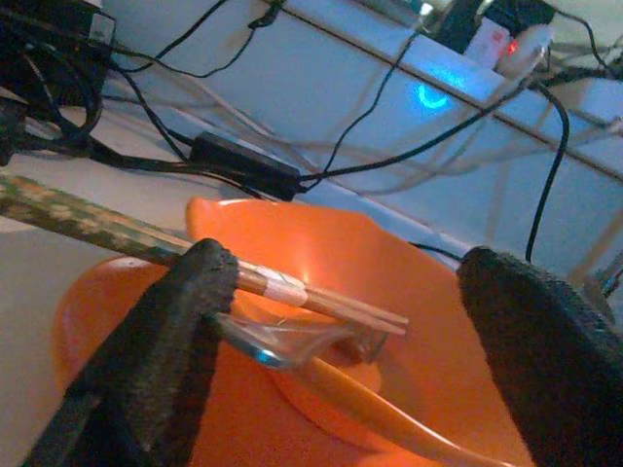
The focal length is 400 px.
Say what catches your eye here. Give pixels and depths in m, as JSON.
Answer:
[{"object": "chopsticks", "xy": [293, 288], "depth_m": 0.146}]

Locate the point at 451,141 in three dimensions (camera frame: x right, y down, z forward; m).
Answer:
(0.166, -0.113, 0.469)

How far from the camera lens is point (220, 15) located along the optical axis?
0.447 meters

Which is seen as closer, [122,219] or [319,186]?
[122,219]

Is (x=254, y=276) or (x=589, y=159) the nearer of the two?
(x=254, y=276)

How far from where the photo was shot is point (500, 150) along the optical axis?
471 mm

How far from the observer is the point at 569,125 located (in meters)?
0.443

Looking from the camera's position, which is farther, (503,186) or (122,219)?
(503,186)

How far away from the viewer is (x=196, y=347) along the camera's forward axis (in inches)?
2.91

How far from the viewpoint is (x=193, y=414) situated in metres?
0.069

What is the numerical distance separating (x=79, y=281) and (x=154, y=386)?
11.7cm

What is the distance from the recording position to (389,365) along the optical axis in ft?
0.751

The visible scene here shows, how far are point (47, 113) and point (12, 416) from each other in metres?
0.305

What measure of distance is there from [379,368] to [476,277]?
0.475 feet

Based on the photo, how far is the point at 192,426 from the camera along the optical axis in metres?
0.069

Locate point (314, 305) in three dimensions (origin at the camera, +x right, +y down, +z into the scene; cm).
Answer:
(0.0, 2.8, 15.7)

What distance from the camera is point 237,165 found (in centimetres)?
45.5

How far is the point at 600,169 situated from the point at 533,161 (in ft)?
0.270
